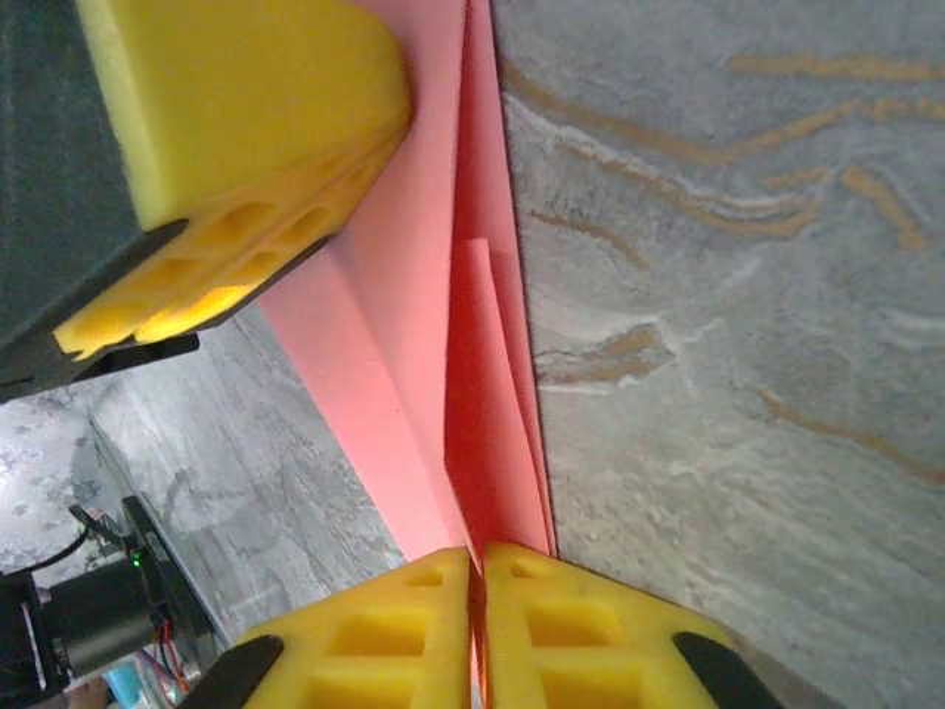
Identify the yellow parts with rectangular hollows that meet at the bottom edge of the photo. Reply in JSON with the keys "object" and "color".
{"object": "gripper fingers", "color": "yellow"}
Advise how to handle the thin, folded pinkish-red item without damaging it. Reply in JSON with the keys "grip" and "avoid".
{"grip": "pinch lightly along a folded edge", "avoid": "pulling hard or bending it sharply, which could crease or tear it"}
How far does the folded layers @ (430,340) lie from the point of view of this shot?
3.7 inches
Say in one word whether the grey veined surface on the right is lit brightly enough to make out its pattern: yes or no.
Yes
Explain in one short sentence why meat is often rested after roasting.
Resting lets the juices settle back into the meat, so less is lost when it is cut.
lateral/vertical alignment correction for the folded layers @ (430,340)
left 0.3 inches, up 1.3 inches
